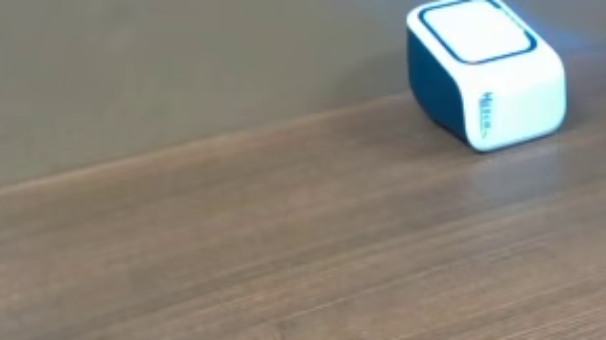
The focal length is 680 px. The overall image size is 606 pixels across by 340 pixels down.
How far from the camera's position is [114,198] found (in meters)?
0.540

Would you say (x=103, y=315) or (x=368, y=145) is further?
(x=368, y=145)

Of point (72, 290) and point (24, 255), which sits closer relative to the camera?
point (72, 290)

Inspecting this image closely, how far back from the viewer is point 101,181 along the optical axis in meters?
0.570

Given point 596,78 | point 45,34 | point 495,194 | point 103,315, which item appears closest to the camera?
point 103,315

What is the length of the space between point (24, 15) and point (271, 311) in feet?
1.062

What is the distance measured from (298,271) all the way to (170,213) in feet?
0.438

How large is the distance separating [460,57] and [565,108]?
121mm

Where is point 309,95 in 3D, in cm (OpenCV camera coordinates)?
(0.5, -6.7, 64.1)

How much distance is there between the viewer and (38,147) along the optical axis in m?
0.584

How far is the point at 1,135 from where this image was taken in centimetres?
57.1

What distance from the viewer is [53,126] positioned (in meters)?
0.581

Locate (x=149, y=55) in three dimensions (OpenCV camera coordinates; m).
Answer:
(-0.129, -0.095, 0.583)

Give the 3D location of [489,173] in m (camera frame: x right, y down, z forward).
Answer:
(0.136, 0.003, 0.502)

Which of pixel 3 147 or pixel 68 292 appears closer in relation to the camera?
pixel 68 292

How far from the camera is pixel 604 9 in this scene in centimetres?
70.1

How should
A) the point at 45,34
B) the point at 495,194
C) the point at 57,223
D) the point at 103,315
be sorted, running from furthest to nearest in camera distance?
the point at 45,34 > the point at 57,223 > the point at 495,194 > the point at 103,315

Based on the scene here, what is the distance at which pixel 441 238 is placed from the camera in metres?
0.435

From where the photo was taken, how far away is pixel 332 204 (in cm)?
48.8

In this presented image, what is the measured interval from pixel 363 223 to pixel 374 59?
23.1 cm

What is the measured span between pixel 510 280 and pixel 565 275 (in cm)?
3.0

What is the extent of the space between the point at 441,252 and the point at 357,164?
0.139 m

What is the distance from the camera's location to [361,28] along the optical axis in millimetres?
631
